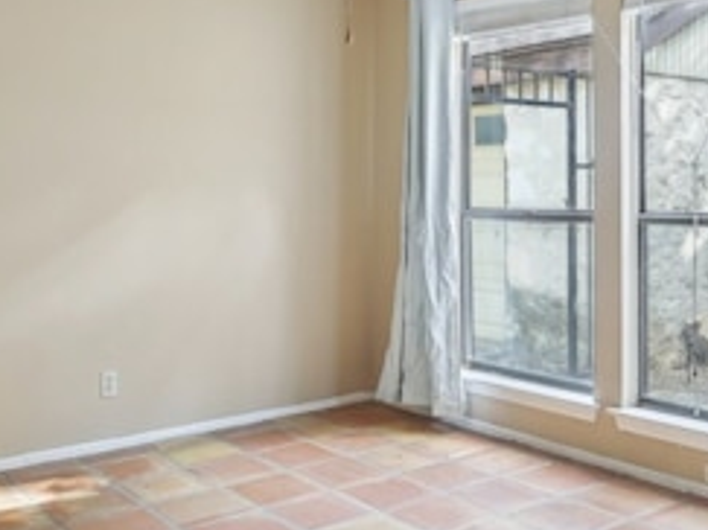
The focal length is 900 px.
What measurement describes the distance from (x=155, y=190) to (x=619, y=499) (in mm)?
2545

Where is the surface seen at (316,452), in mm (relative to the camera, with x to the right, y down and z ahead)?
(-166, 857, 4307)

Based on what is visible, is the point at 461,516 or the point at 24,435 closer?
the point at 461,516

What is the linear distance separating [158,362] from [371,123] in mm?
1798

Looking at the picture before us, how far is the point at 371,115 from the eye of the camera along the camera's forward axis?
5.20 metres

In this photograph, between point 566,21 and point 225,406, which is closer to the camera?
point 566,21

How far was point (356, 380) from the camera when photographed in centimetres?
528

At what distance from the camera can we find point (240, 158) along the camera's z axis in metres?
4.74

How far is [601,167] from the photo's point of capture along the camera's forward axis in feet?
12.8

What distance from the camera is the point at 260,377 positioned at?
4.90m

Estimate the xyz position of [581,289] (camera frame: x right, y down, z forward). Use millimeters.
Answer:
(1074, 108, 4216)

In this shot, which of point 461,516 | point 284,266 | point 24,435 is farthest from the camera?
point 284,266

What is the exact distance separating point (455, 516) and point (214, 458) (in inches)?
50.6

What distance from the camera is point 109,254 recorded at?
4.36 metres

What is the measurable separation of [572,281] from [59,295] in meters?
2.38

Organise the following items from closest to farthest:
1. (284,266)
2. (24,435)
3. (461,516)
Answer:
1. (461,516)
2. (24,435)
3. (284,266)

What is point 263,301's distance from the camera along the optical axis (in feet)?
16.0

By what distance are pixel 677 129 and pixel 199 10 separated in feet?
7.90

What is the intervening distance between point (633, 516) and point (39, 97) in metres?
3.07

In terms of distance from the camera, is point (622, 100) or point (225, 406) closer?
point (622, 100)

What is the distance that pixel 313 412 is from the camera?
5.03 m

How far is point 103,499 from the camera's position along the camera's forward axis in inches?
148

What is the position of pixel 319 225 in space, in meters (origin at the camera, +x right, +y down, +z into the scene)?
(-0.19, -0.23, 5.06)
